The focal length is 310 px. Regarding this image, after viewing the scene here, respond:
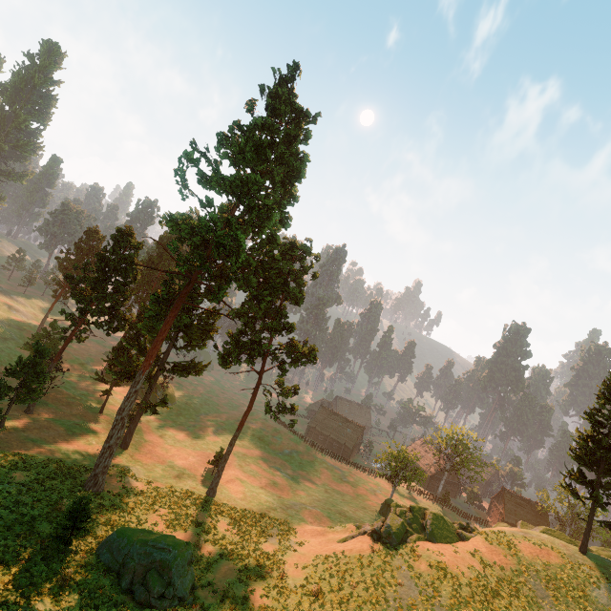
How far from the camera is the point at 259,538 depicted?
89.6 ft

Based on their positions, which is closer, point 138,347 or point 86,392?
point 138,347

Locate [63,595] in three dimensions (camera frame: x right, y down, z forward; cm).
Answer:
(-1220, 1461, 1541)

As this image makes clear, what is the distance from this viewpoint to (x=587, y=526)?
26.6 m

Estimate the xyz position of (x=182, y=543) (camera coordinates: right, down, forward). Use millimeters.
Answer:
(-7837, 15216, 19516)

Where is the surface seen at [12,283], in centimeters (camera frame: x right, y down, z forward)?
(-7369, -565, 7694)

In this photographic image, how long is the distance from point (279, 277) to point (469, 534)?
30.6 metres

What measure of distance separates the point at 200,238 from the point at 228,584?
2820 cm

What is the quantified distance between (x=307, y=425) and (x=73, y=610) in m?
65.6

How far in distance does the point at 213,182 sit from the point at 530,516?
274 feet

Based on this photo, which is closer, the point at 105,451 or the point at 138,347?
the point at 105,451

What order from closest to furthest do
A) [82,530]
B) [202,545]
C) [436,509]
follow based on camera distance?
[82,530] < [202,545] < [436,509]

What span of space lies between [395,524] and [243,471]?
26.0m

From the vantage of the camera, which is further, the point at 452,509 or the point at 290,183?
the point at 452,509

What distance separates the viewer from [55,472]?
2706 centimetres

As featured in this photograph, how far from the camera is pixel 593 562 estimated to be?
25.2m

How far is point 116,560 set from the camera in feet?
60.4

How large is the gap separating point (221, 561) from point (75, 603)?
32.2 feet

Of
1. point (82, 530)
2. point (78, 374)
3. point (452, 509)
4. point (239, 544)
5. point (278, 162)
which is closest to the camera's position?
point (82, 530)

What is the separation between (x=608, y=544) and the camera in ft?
180

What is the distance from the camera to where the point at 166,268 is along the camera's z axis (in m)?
60.0

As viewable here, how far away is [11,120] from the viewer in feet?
261

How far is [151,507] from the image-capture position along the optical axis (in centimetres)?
2719
